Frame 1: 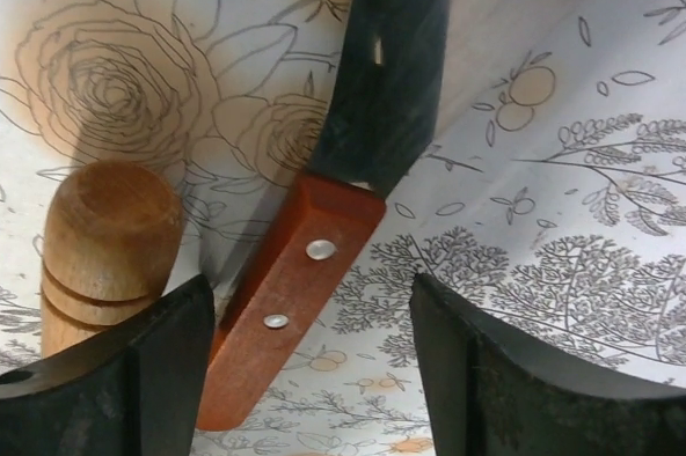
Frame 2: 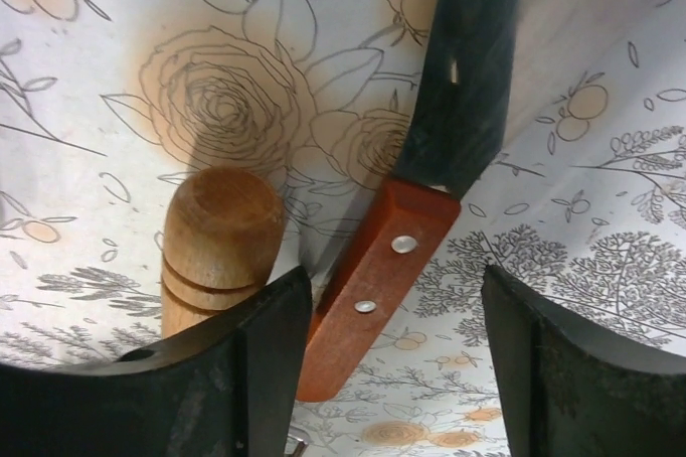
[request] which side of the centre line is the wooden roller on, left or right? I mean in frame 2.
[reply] Left.
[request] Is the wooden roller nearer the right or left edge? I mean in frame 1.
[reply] Left.
